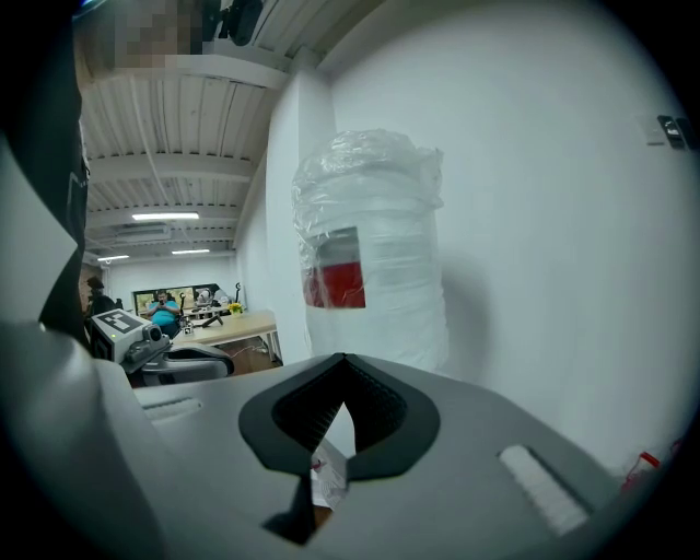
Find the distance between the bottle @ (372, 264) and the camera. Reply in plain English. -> The depth of the bottle @ (372, 264) is 19.9 centimeters.
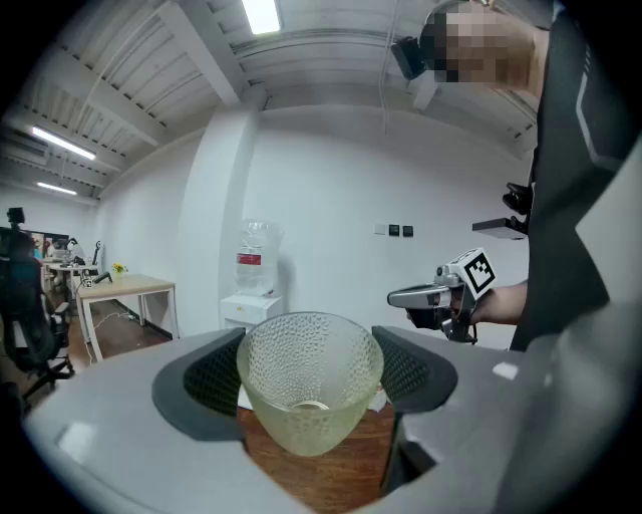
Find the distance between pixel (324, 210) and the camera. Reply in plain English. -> The depth of pixel (324, 210) is 138.3 centimeters.
